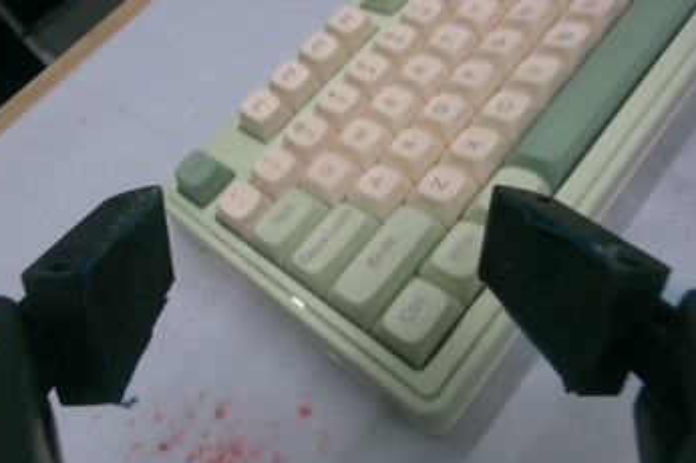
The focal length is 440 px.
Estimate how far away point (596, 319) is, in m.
0.07
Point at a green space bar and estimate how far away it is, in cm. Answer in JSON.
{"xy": [560, 137], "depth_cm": 13.6}
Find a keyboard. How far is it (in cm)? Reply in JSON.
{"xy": [437, 99], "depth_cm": 16.0}
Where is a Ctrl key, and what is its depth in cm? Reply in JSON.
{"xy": [421, 317], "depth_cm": 12.1}
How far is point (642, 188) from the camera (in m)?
0.15
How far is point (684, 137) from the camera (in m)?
0.15
